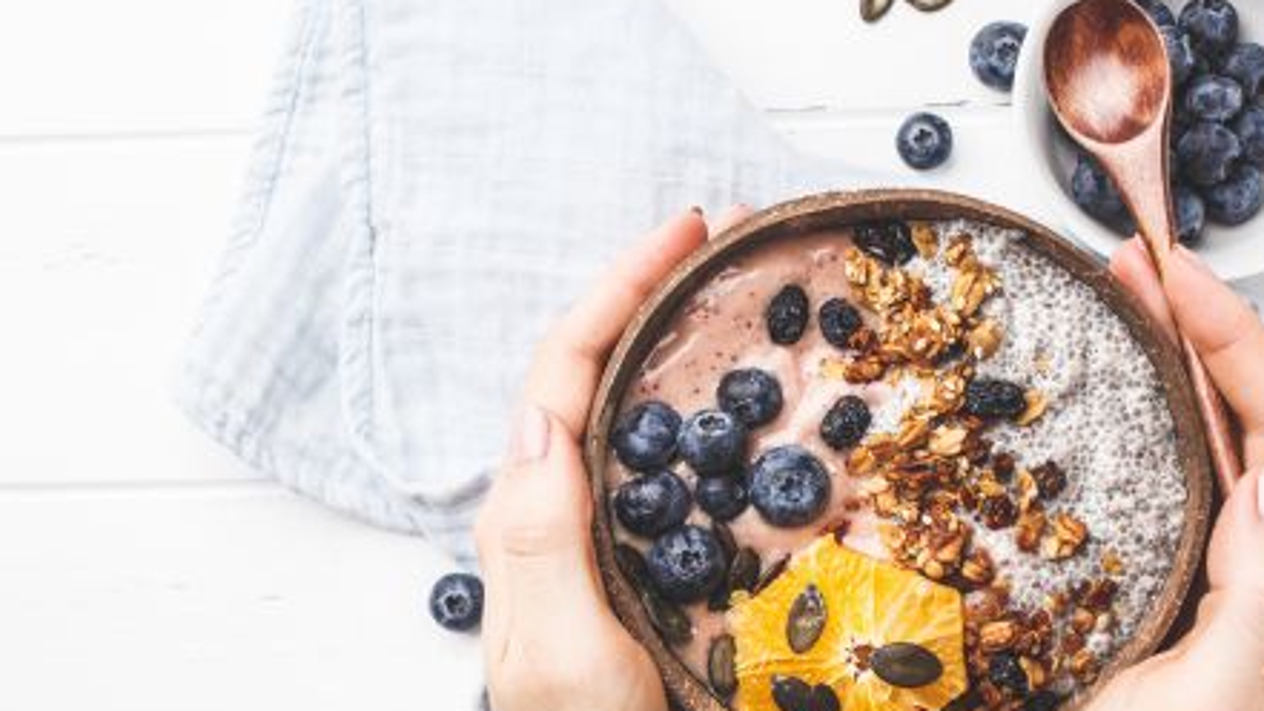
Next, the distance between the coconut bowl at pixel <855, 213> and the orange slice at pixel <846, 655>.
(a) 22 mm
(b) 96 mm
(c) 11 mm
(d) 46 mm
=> (b)
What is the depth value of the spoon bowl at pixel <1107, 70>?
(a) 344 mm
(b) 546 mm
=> (b)
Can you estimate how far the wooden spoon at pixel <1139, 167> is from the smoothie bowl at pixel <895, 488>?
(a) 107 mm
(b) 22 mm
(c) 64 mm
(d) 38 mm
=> (a)
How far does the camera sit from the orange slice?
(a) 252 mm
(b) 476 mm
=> (b)
